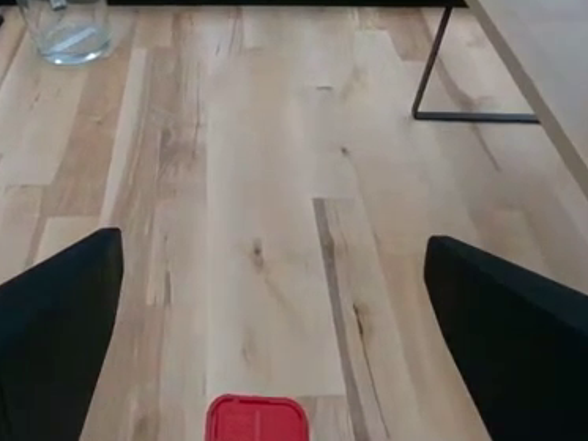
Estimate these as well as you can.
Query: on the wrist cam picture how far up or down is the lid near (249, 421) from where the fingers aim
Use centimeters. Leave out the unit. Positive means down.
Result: 14.0
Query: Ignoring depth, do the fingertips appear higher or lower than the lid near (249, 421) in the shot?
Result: higher
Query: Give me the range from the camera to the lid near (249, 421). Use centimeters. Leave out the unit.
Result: 23.9
